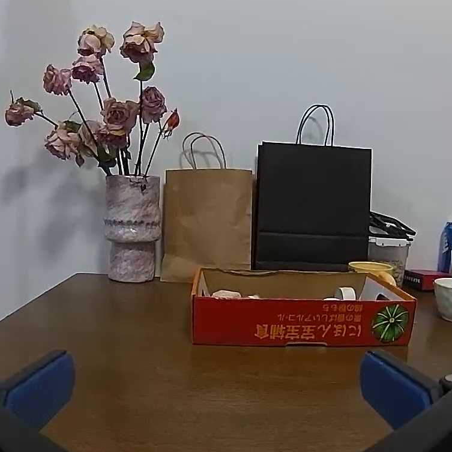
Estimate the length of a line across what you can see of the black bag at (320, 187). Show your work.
Actual size ≈ 25.9 cm
Endpoints: (256, 186), (370, 189)
Apparent size = √((370 - 256)² + (189 - 186)²) = 114 px
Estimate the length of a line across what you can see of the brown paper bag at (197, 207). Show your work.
Actual size ≈ 20.8 cm
Endpoints: (163, 206), (251, 209)
Apparent size = √((251 - 163)² + (209 - 206)²) = 88 px
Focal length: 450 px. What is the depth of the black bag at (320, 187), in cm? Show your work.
Depth = focal length · actual size / apparent size = 450 · 25.9 / 114 = 102.2 cm
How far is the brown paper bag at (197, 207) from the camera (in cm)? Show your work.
Depth = focal length · actual size / apparent size = 450 · 20.8 / 88 = 106.4 cm
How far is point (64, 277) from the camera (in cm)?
112.4
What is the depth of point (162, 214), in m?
1.070
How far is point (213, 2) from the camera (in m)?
1.027
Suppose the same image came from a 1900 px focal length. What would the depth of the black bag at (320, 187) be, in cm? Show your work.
Depth = focal length · actual size / apparent size = 1900 · 25.9 / 114 = 431.7 cm
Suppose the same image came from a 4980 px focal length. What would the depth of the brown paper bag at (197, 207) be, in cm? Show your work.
Depth = focal length · actual size / apparent size = 4980 · 20.8 / 88 = 1177.1 cm
